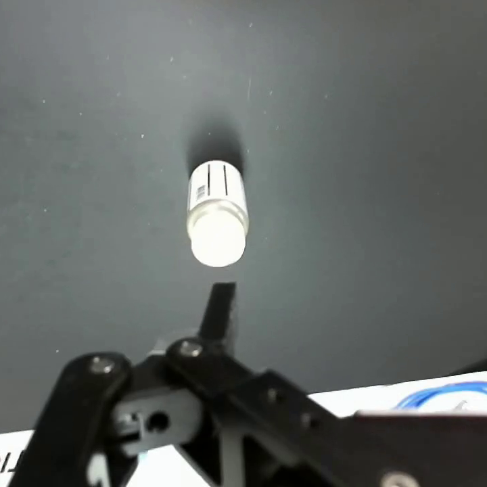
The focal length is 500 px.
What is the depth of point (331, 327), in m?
0.593
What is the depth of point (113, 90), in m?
0.412
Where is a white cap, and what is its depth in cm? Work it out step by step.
Location: (216, 232)
Edge pixels: (217, 209), (217, 266)
Size in the image = 266 - 209 = 57 px
Real size ≈ 4.5 cm
Distance from the camera = focal length · real size / size in the image = 500 · 4.5 / 57 = 39.5 cm
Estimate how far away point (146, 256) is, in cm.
50.4
